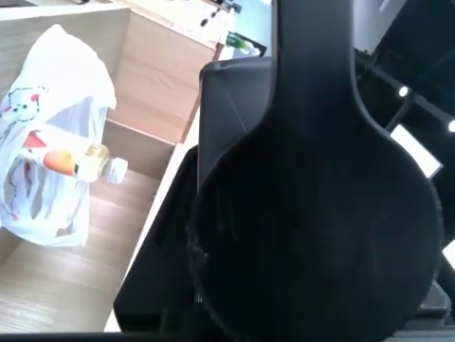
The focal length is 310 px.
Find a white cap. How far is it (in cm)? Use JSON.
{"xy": [117, 166], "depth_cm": 46.1}
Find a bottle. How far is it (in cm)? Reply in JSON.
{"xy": [57, 150], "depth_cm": 43.3}
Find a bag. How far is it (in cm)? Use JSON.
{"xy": [60, 95], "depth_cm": 41.3}
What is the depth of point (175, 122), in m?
0.959
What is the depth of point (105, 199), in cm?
86.1
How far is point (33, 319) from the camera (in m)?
0.550
